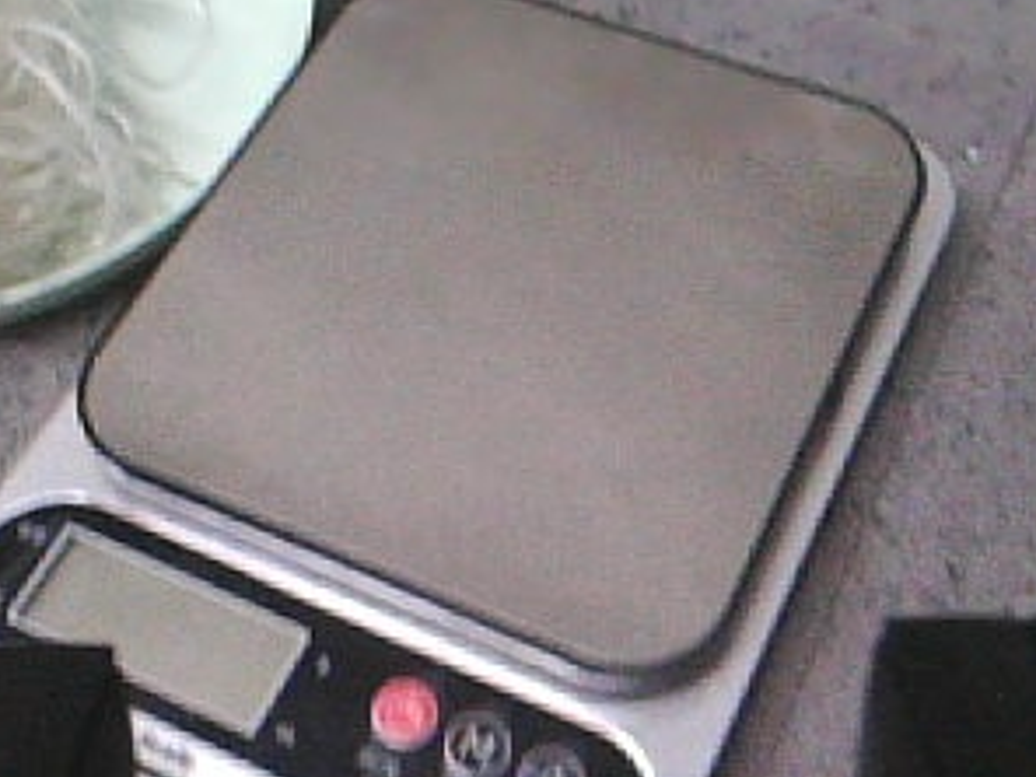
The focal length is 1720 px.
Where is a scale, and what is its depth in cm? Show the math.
Position in the image: (432, 488)
Opposite edges: (140, 291), (778, 610)
Span in pixels = √((778 − 140)² + (610 − 291)²) = 713 px
Physical span ≈ 14.1 cm
Depth = focal length × physical span ÷ span in pixels = 1720 × 14.1 ÷ 713 = 34.0 cm
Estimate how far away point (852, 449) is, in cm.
36.3
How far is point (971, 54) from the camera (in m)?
0.423
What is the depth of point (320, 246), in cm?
35.5
